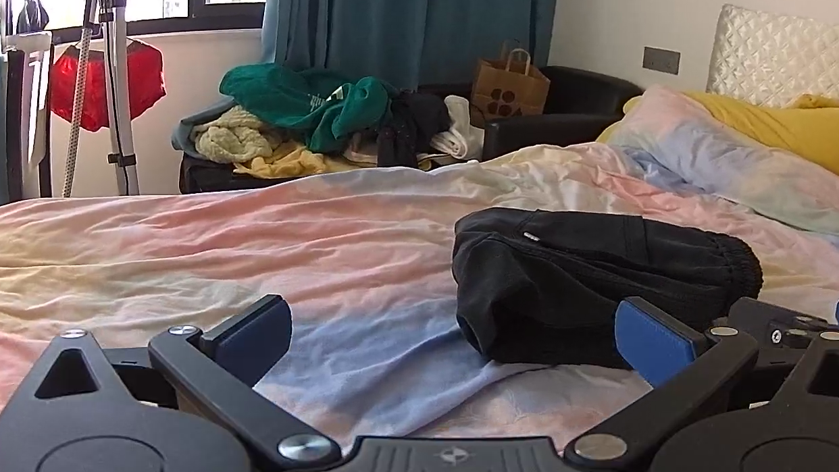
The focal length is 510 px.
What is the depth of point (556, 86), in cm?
214.5
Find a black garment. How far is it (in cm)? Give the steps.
Position in the image: (417, 116)
Endpoints: (379, 128), (445, 130)
Apparent span = √((445 − 379)² + (130 − 128)²) = 66 px
True span ≈ 21.5 cm
Depth = focal length × true span ÷ apparent span = 510 × 21.5 ÷ 66 = 166.1 cm
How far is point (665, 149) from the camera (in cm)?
116.4
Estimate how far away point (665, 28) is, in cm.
173.7
